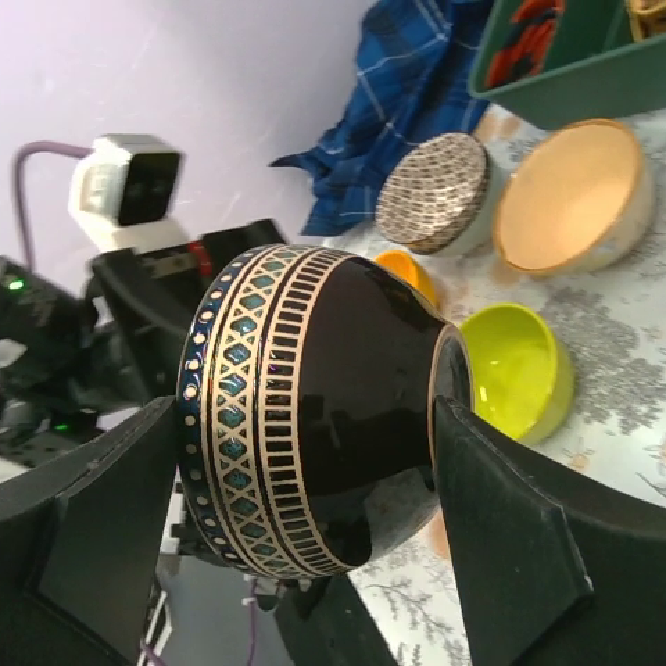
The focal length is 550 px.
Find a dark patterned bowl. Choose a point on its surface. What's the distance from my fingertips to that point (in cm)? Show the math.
Where the fingertips would meet: at (307, 409), depth ≈ 14.9 cm
Dark patterned bowl: at (319, 360), depth ≈ 13.1 cm
Forward = object depth - fingertip depth = 13.1 - 14.9 = -1.8 cm
Right of the fingertips ≈ 0.3 cm
Down from the fingertips ≈ -1.4 cm
Distance = √(forward² + right² + down²) = √((-1.8)² + 0.3² + (-1.4)²) = 2.3 cm
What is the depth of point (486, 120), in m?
0.578
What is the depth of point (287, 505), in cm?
13.0
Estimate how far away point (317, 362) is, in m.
0.130
